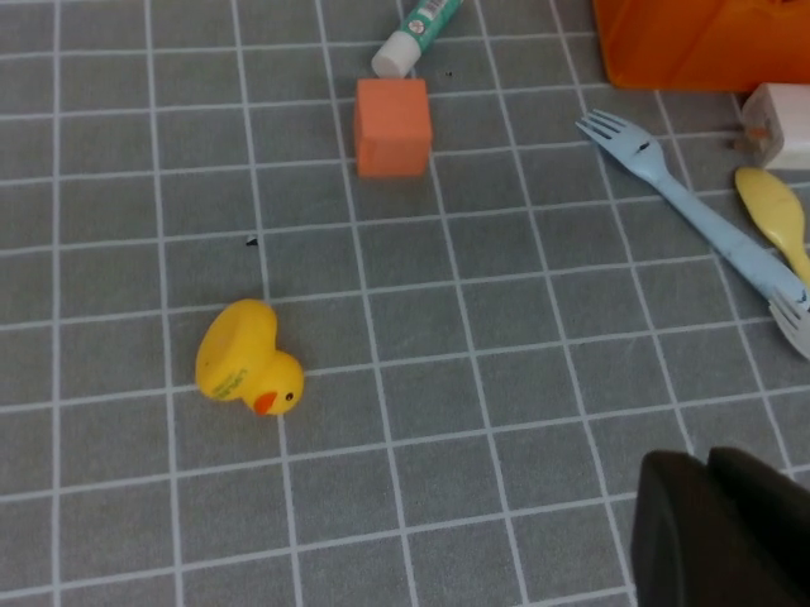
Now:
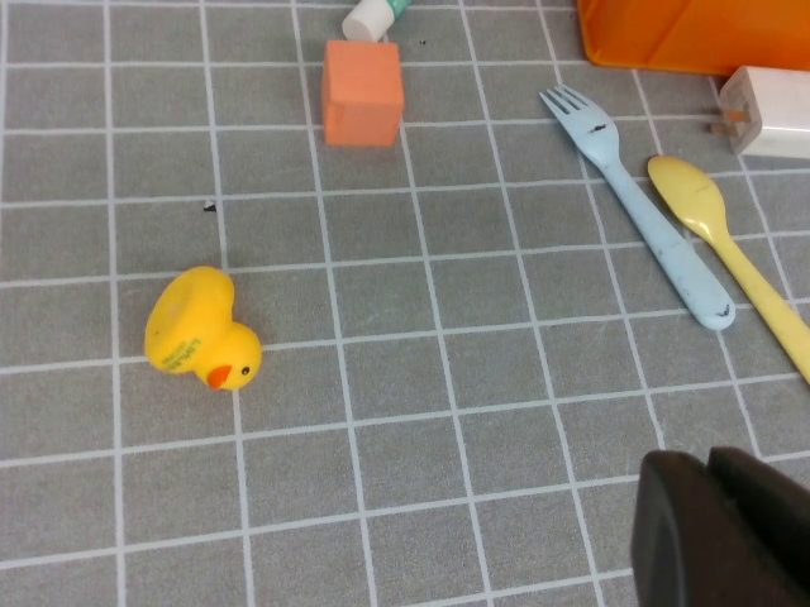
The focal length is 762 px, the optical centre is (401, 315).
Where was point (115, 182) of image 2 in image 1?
[164, 221]
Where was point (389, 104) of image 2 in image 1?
[418, 137]
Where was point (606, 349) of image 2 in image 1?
[636, 366]
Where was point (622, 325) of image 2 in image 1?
[650, 341]
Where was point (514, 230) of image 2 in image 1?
[542, 252]
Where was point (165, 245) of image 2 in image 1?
[211, 279]
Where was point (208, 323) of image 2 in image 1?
[253, 353]
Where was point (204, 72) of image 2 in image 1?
[243, 113]
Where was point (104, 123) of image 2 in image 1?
[151, 165]
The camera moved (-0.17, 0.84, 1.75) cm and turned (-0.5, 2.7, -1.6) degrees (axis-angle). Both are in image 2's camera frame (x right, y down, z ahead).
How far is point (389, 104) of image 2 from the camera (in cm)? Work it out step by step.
Match in image 1: (418, 137)
Lens distortion: small
Corrected for the turn = (418, 137) rotated by (0.5, -2.7, 1.6) degrees = (387, 130)
Parallax in y = 130 - 104 = 26 px
Pixels from centre = 130 - 315 = -185 px
Depth = (focal length * move down - pixels from centre * move ahead) / parallax = (762 * 0.84 - (-185) * 1.75) / 26 = (640.08 - (-323.75)) / 26 = 963.83 / 26 = 37.1 cm
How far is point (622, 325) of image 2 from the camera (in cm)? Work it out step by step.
Match in image 1: (650, 341)
Lens distortion: small
Corrected for the turn = (650, 341) rotated by (0.5, -2.7, 1.6) degrees = (610, 340)
Parallax in y = 340 - 325 = 15 px
Pixels from centre = 340 - 315 = 25 px
Depth = (focal length * move down - pixels from centre * move ahead) / parallax = (762 * 0.84 - 25 * 1.75) / 15 = (640.08 - 43.75) / 15 = 596.33 / 15 = 39.8 cm
